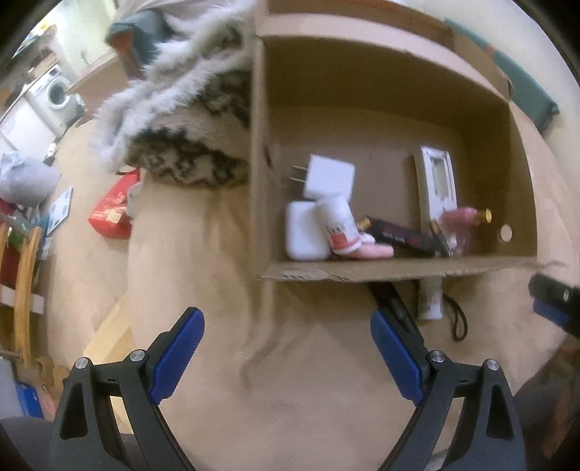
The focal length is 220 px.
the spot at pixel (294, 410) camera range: 15.6 cm
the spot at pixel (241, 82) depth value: 17.7 cm
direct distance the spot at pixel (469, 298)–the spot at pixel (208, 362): 28.1 cm
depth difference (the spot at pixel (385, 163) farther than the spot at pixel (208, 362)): 4.3 cm
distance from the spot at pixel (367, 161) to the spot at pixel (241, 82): 15.5 cm
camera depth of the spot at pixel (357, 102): 20.2 cm
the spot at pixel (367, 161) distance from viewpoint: 21.5 cm
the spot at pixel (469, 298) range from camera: 18.7 cm
